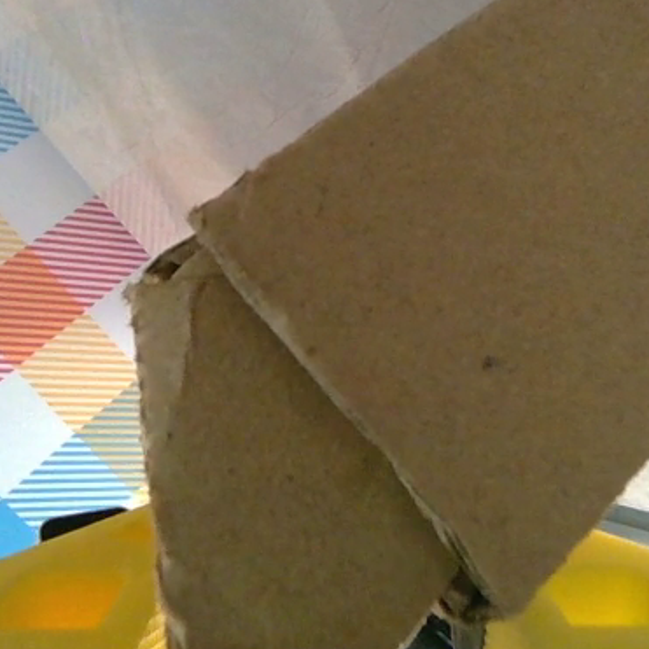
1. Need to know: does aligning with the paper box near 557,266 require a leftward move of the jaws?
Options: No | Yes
No
